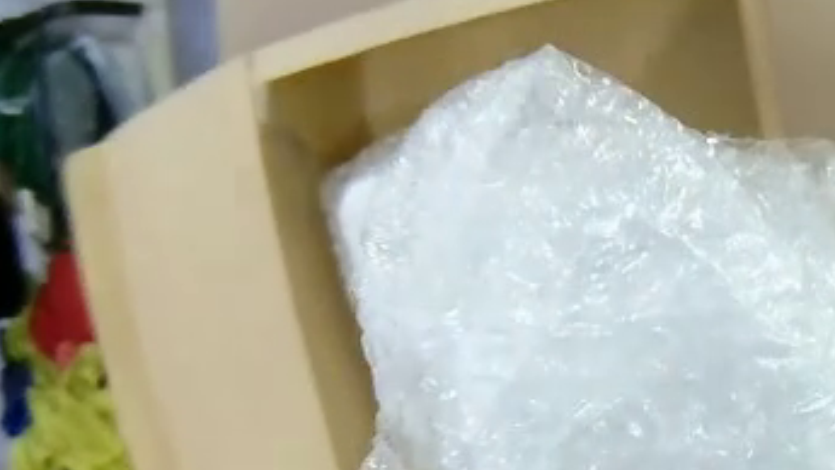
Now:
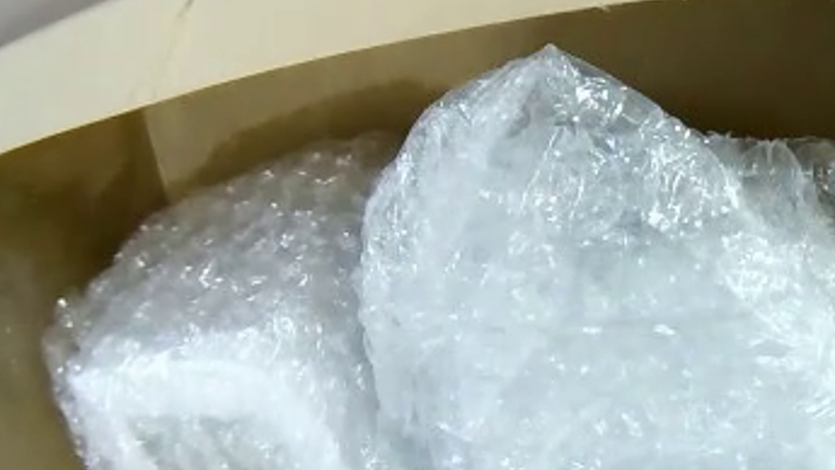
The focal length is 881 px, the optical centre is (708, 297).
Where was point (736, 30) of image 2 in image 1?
[677, 49]
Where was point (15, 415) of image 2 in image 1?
[298, 221]
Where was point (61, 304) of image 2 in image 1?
[329, 173]
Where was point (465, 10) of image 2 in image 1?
out of view
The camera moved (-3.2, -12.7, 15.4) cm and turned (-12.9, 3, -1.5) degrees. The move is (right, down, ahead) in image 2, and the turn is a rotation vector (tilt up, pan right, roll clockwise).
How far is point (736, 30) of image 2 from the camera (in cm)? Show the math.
In image 1: (677, 49)
Lens distortion: small
With the camera's turn undone = (677, 49) rotated by (12.9, -3, 1.5) degrees = (635, -187)
Disparity in y = -187 − 30 = -217 px
Pixels from centre = -187 − 297 = -484 px
Depth = (focal length × move down − pixels from centre × move ahead) ÷ disparity = (881 × (-12.7) − (-484) × 15.4) ÷ (-217) = (-11188.7 − (-7453.6)) ÷ (-217) = -3735.1 ÷ (-217) = 17.2 cm
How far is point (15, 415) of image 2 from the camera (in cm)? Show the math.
In image 1: (298, 221)
Lens distortion: too large to triangulate
Estimated depth ≈ 13.9 cm
